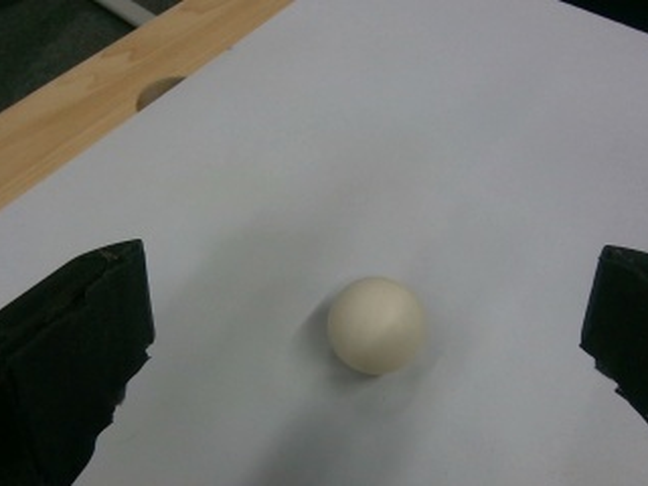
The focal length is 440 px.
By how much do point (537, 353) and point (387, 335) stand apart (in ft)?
0.265

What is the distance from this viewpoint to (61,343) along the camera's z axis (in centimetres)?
6.3

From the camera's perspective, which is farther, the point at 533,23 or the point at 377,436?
the point at 533,23

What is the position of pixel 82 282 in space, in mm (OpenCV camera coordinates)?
(-39, 6, 70)

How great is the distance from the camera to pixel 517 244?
230 mm

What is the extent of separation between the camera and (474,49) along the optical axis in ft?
1.025

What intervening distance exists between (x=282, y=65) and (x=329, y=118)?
0.059m

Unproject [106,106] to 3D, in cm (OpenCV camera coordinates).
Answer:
(-15.3, -9.6, 30.9)

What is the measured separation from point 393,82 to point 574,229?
0.146m

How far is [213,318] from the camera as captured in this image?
0.676 ft

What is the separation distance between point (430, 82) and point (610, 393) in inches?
8.27

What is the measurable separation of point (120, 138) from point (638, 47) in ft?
1.194

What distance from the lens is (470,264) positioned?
0.730ft

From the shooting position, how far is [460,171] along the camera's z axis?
255 millimetres

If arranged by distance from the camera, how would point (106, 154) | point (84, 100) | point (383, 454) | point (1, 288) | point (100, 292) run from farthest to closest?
point (84, 100) → point (106, 154) → point (1, 288) → point (383, 454) → point (100, 292)

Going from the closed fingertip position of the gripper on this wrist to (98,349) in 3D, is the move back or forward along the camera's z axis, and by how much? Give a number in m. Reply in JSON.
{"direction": "back", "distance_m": 0.043}

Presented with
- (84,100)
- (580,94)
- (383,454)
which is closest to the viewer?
(383,454)

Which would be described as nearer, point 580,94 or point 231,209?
point 231,209

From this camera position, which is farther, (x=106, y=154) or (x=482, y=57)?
(x=482, y=57)

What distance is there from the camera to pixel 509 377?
193 millimetres

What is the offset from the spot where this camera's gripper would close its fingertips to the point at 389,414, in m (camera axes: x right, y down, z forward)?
(0.018, 0.065, 0.072)

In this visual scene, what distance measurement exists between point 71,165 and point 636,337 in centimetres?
27.5

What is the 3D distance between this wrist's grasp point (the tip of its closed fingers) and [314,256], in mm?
112

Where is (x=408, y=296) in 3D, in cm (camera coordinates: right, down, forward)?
(3.4, 2.2, 17.7)

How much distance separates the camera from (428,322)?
20.6cm

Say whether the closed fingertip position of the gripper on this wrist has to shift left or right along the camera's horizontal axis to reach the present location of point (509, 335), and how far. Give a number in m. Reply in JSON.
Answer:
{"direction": "right", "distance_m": 0.076}

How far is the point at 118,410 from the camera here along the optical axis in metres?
0.184
